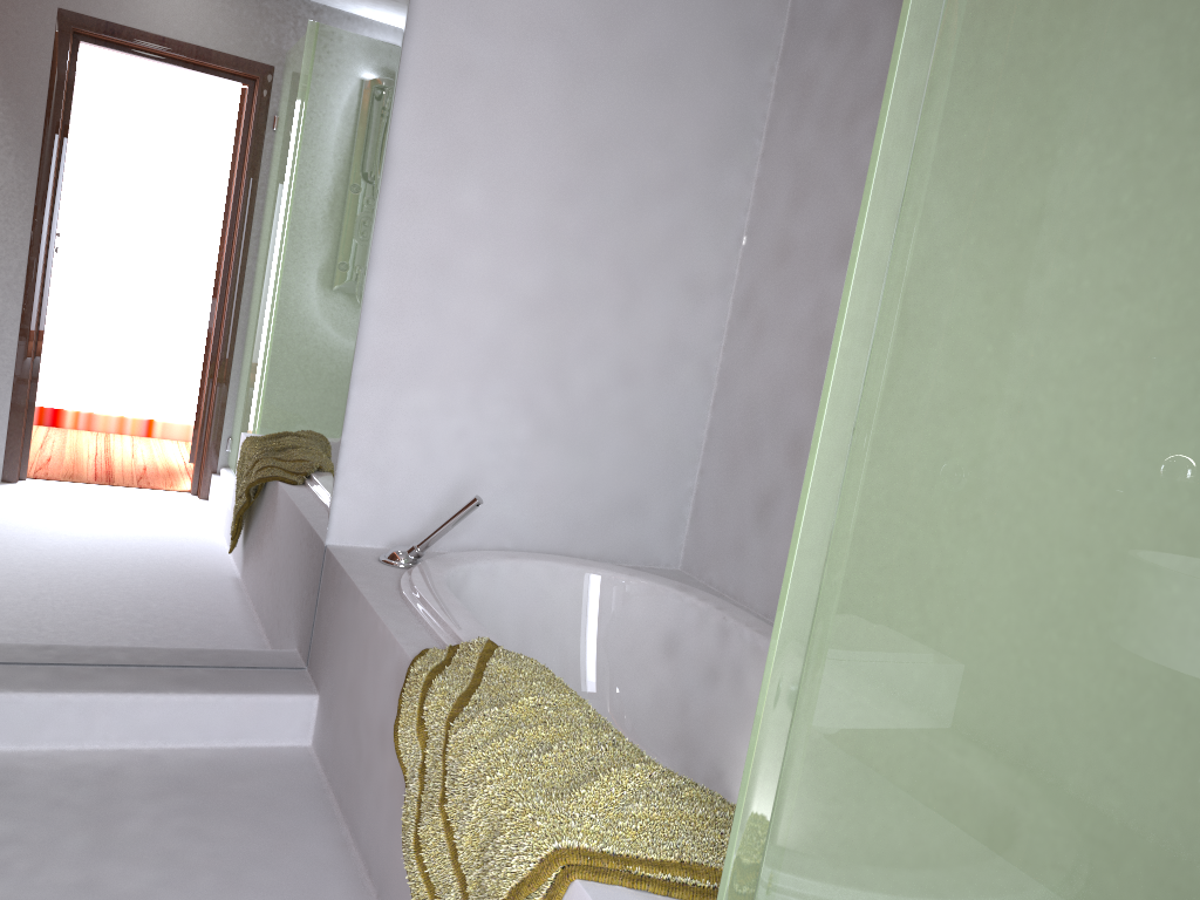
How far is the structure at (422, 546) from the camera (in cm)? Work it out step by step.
Endpoints: (384, 564), (482, 500)
Physical size ≈ 28.7 cm
Size in the image = sqrt((482 - 384)^2 + (564 - 500)^2) = 117 px
Focal length ≈ 1040 px
Depth = focal length * physical size / size in the image = 1040 * 28.7 / 117 = 255.1 cm
